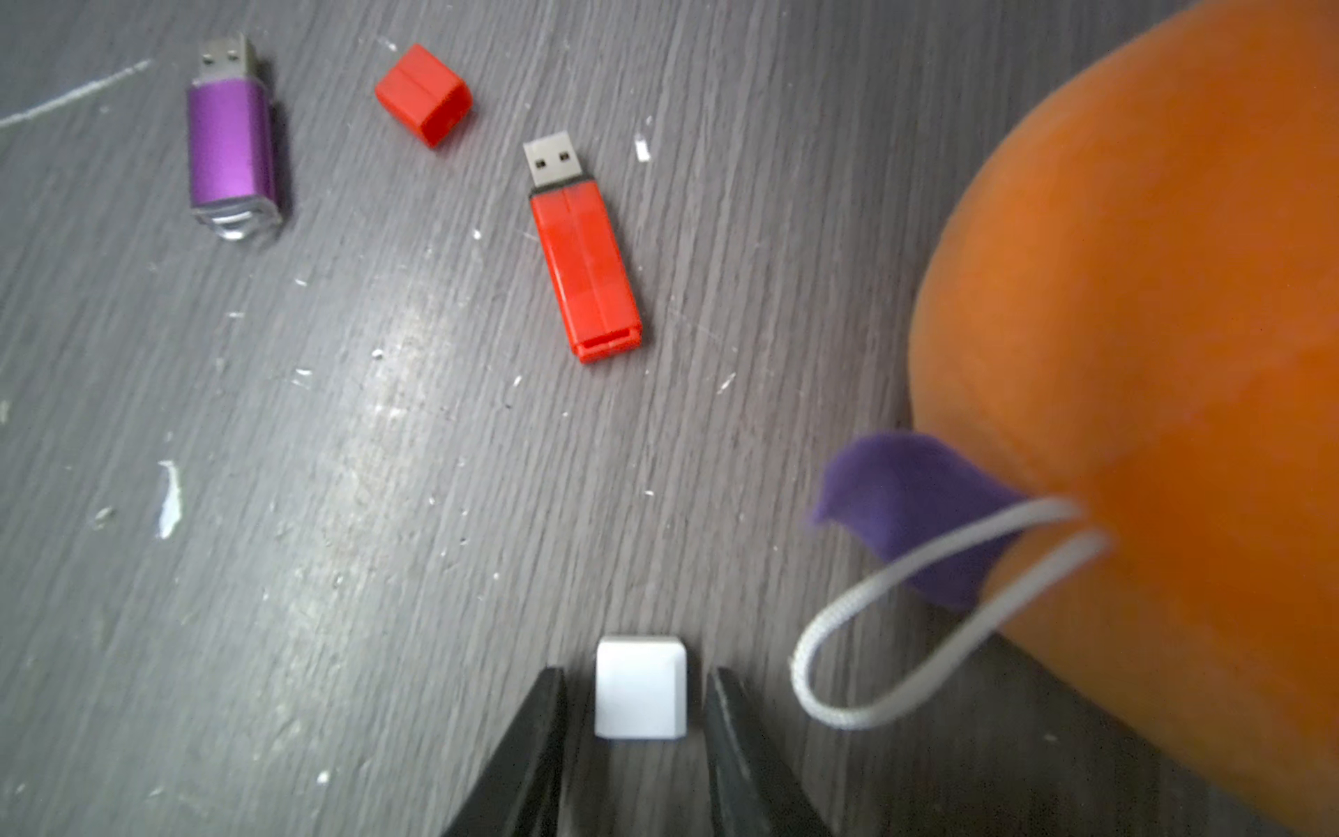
[request] How long is the red usb drive at (593,289), measured along its longest visible side? (in cm) Reply in plain English.
[reply] The longest visible dimension of the red usb drive at (593,289) is 5.5 centimeters.
[request] How long is the purple usb drive at (234,196), measured along its longest visible side? (in cm) Reply in plain English.
[reply] The longest visible dimension of the purple usb drive at (234,196) is 5.3 centimeters.
[request] The purple usb drive at (234,196) from the red usb drive at (593,289), distance? (in cm) Reply in plain English.
[reply] The red usb drive at (593,289) lies at a distance from the purple usb drive at (234,196) of about 8.8 centimeters.
[request] Quick check: width of the red usb drive at (593,289)? (in cm) Reply in plain English.
[reply] The red usb drive at (593,289) has a width of 1.7 centimeters.
[request] Tell me the distance from the camera to the purple usb drive at (234,196). (in cm) Reply in plain English.
[reply] The camera's distance to the purple usb drive at (234,196) comes out to 11.1 centimeters.
